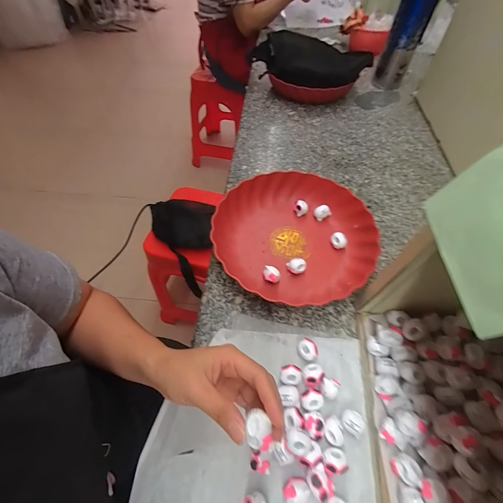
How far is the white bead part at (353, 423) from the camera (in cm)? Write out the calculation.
Opposite edges: (343, 412), (363, 432)
Real span ≈ 3.1 cm
Span in the image = √((363 − 343)² + (432 − 412)²) = 28 px
Focal length ≈ 260 px
Depth = focal length × real span / span in the image = 260 × 3.1 / 28 = 28.8 cm
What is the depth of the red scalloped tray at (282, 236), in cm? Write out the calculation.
Opposite edges: (210, 237), (379, 237)
Real span ≈ 26.8 cm
Span in the image = 379 − 210 = 169 px
Depth = focal length × real span / span in the image = 260 × 26.8 / 169 = 41.2 cm
